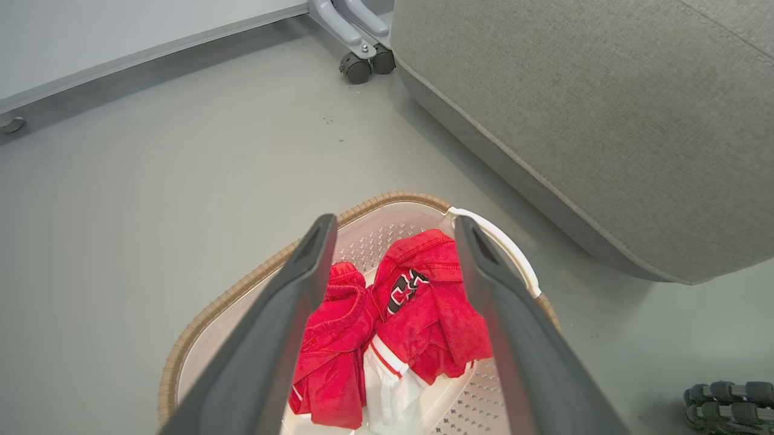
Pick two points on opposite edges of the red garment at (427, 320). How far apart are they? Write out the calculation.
True size ~ 16.9 cm
Opposite edges: (397, 240), (448, 375)
Size in the image = sqrt((448 - 397)**2 + (375 - 240)**2) = 144 px
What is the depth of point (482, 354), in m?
0.29
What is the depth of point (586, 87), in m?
0.29
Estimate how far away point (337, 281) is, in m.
0.32
